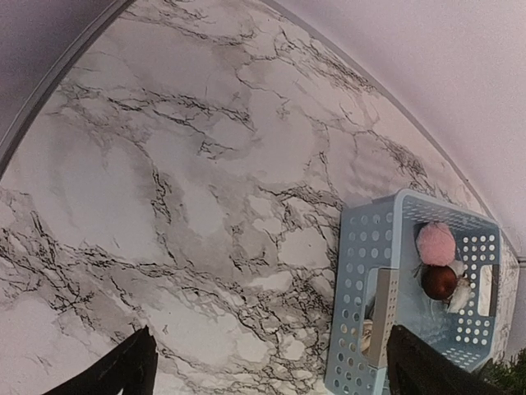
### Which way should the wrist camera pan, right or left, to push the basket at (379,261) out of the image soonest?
left

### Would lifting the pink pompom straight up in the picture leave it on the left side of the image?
no

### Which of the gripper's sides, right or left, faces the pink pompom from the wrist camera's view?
right

